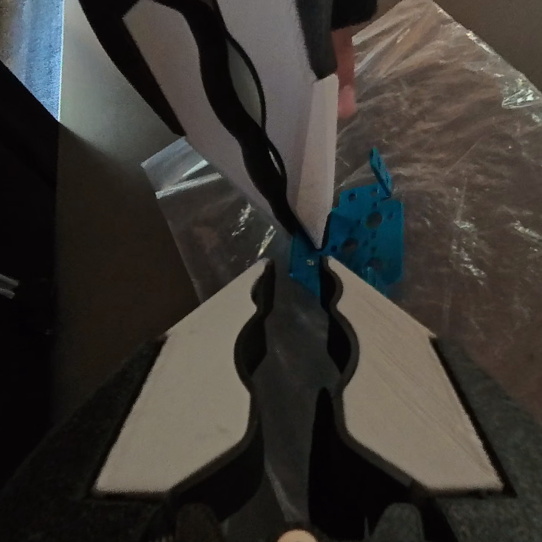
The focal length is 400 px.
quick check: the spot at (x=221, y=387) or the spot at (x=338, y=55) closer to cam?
the spot at (x=221, y=387)

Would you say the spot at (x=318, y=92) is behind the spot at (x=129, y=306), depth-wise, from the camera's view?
no

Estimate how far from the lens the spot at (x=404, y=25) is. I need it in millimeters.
about 213 mm

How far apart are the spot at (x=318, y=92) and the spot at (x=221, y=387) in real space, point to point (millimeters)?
about 96 mm

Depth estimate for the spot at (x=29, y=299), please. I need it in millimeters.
about 218 mm

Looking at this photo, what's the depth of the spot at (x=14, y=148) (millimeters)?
about 244 mm

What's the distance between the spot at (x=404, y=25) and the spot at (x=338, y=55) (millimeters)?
about 84 mm

